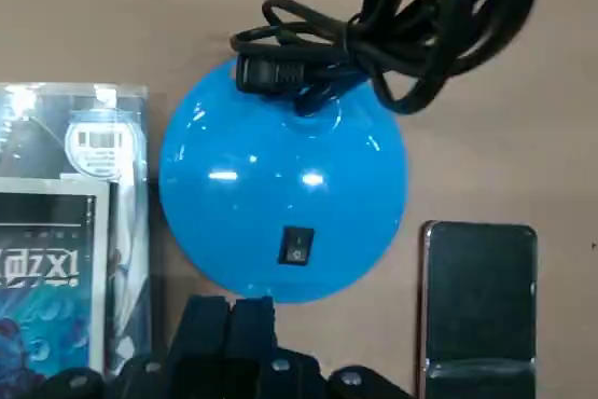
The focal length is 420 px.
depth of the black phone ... 24.7 centimetres
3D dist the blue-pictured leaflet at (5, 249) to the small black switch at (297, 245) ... 13.6 centimetres
